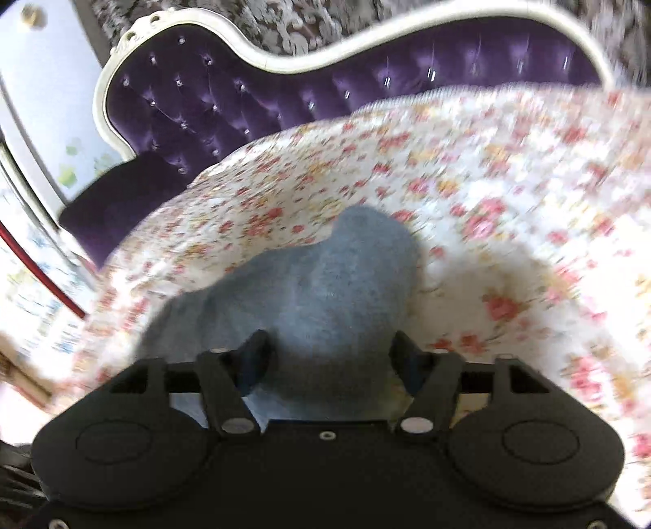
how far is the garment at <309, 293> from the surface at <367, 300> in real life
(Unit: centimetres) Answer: 2.7
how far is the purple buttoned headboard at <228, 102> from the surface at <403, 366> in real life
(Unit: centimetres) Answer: 75.5
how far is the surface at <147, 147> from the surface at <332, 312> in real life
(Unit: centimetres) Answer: 80.0
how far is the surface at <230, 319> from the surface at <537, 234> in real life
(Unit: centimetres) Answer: 21.9
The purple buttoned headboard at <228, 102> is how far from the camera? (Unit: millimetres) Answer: 645
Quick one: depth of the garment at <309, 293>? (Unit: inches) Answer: 5.6
